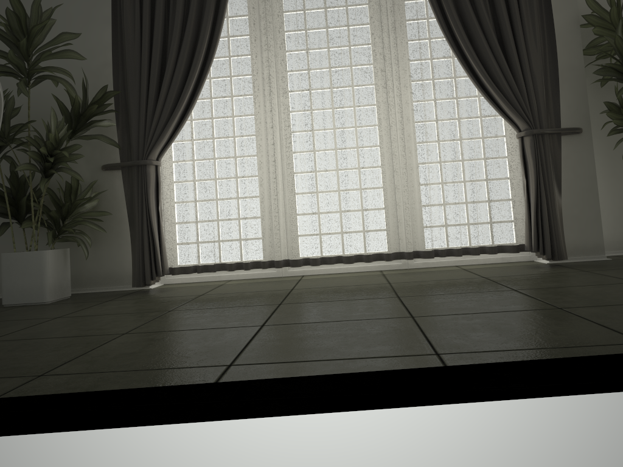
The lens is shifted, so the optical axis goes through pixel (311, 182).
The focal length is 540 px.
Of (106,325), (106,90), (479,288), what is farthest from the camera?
(106,90)

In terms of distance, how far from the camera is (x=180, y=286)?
4141 millimetres

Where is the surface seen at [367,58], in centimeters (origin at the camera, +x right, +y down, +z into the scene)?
(43, -95, 410)

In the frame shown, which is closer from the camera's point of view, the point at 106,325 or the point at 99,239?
the point at 106,325

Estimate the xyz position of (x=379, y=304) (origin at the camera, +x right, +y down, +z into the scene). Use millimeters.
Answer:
(324, 582, 2569)

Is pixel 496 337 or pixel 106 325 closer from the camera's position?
pixel 496 337

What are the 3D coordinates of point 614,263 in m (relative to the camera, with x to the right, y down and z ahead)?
(2.04, 0.54, 3.61)

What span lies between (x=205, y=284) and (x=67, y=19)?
2.40 meters

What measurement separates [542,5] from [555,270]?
1.91m

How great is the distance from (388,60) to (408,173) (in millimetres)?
877

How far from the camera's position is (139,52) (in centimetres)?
400

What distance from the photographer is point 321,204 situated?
4.04 metres

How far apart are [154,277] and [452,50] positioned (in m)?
2.67

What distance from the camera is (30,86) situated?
3.61 m

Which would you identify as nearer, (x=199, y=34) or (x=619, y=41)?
(x=619, y=41)

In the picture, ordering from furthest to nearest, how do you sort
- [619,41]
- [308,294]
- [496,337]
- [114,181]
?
[114,181] > [619,41] > [308,294] > [496,337]

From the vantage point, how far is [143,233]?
3.87 m

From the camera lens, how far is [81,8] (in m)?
4.32

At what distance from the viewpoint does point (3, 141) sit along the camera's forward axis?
353 cm

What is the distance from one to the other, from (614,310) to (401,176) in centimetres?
206

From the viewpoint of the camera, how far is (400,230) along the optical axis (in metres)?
4.01

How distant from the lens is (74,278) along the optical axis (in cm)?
416

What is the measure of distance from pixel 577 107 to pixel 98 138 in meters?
3.54
